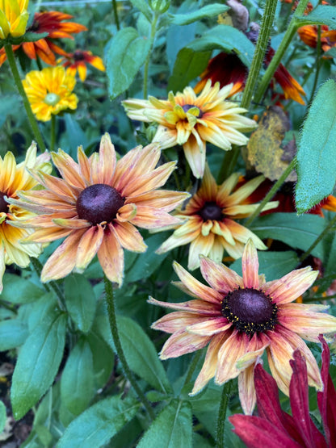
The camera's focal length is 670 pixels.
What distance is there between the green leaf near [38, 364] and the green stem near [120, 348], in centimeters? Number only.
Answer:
5.7
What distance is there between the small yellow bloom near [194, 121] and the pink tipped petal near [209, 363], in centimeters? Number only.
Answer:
13.0
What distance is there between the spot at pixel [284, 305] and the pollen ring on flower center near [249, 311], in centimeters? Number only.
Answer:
1.8
